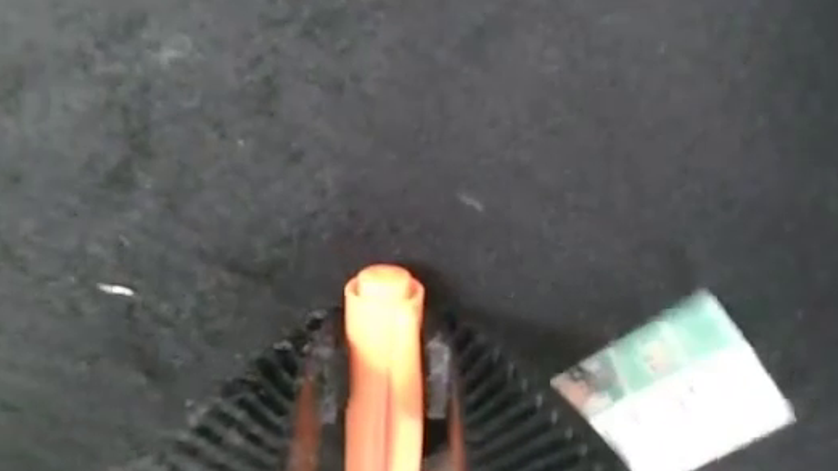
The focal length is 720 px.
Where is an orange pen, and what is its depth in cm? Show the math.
Position in the image: (382, 293)
Edges: (346, 447), (422, 447)
Apparent size = 422 - 346 = 76 px
Physical size ≈ 1.4 cm
Depth = focal length · physical size / apparent size = 720 · 1.4 / 76 = 13.3 cm
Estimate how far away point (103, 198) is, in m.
0.131
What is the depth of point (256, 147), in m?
0.128
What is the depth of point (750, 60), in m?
0.124
